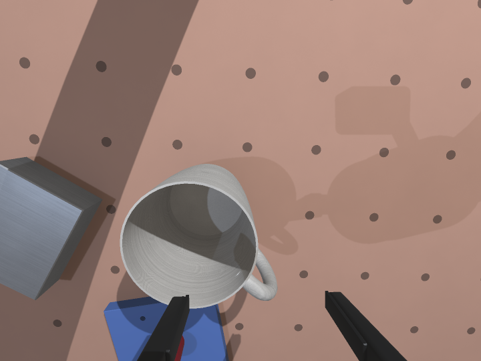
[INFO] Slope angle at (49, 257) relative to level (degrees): 0°
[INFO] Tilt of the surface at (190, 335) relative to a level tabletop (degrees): 0°
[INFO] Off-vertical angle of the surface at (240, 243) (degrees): 3°
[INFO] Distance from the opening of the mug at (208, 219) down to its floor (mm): 86 millimeters
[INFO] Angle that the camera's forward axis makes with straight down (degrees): 12°
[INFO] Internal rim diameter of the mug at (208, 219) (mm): 71 millimeters
